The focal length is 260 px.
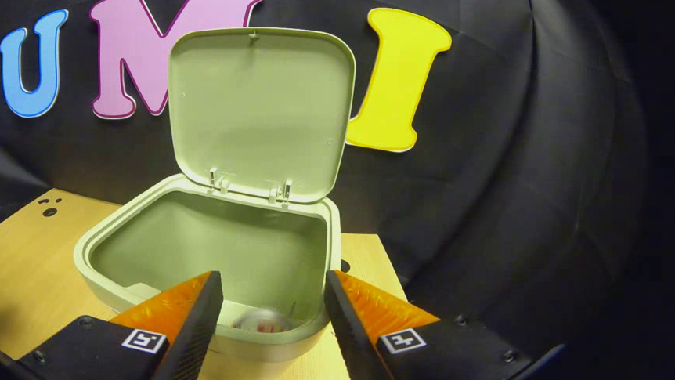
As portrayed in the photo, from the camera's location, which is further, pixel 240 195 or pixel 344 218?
pixel 344 218

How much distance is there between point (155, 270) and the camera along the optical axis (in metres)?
0.228

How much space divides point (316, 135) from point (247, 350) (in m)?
0.217

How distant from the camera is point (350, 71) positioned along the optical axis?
207mm

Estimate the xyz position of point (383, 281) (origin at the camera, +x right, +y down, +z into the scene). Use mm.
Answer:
(117, 239, 543)

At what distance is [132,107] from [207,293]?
45.0 cm

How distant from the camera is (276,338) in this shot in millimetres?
110

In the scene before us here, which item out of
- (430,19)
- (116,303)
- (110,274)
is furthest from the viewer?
(430,19)

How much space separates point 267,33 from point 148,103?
0.314m

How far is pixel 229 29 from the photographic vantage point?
0.178 metres

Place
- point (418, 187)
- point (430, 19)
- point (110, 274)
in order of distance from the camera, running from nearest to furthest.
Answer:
point (110, 274)
point (430, 19)
point (418, 187)

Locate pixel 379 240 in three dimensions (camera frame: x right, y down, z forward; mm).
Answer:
(124, 160, 696)

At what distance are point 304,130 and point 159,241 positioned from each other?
23.1cm

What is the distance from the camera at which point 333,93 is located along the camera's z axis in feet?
0.722

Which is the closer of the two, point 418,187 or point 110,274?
point 110,274

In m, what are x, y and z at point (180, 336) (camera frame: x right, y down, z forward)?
(-0.051, 0.063, 0.062)

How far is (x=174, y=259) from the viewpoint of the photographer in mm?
277

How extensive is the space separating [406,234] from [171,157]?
2.038 ft

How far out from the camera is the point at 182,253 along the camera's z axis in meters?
0.301

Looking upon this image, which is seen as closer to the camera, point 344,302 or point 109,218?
point 344,302

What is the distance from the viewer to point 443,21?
33.0 centimetres

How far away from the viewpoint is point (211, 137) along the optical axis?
0.249m

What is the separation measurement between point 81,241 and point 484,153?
710mm
